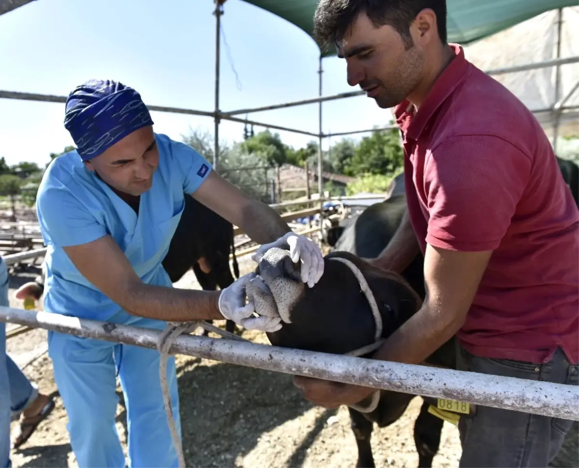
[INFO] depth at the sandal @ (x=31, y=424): 241 cm
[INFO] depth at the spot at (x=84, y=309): 171 cm
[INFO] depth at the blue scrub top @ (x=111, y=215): 161 cm
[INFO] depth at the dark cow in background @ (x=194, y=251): 353 cm
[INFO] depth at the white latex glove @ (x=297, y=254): 122 cm
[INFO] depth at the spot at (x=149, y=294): 141 cm
